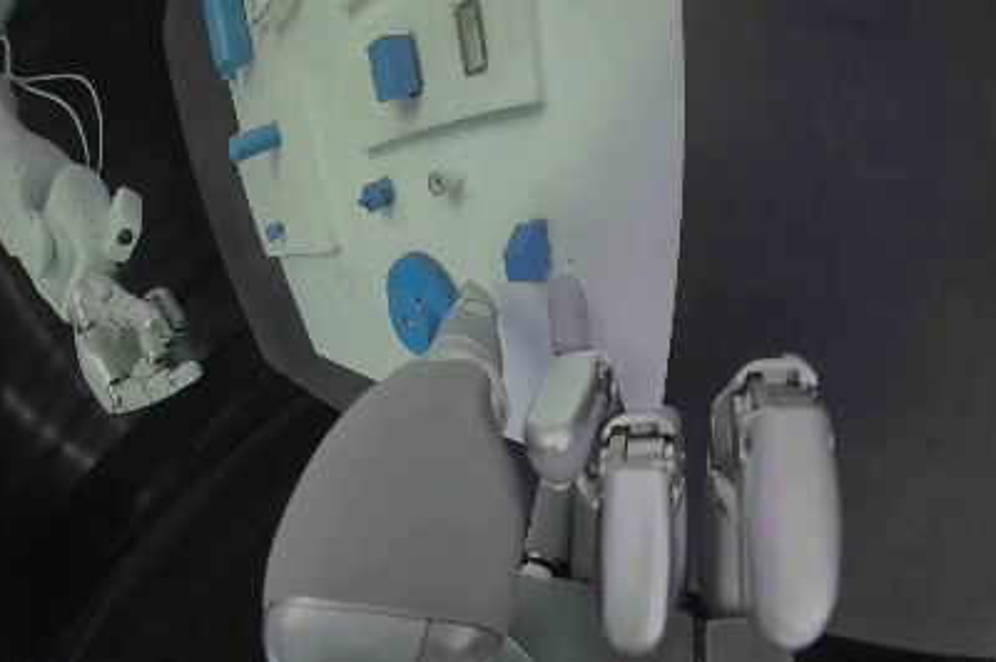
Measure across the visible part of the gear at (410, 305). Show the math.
True span ≈ 4.7 cm
Opposite edges: (396, 331), (436, 262)
Apparent span = √((436 − 396)² + (331 − 262)²) = 80 px
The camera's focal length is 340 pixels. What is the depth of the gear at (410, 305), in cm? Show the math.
Depth = focal length × true span / apparent span = 340 × 4.7 / 80 = 20.0 cm
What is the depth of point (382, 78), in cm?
11.8
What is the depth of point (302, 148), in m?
0.193
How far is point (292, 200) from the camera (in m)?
0.224
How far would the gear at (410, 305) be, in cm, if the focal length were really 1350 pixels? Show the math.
Depth = focal length × true span / apparent span = 1350 × 4.7 / 80 = 79.3 cm
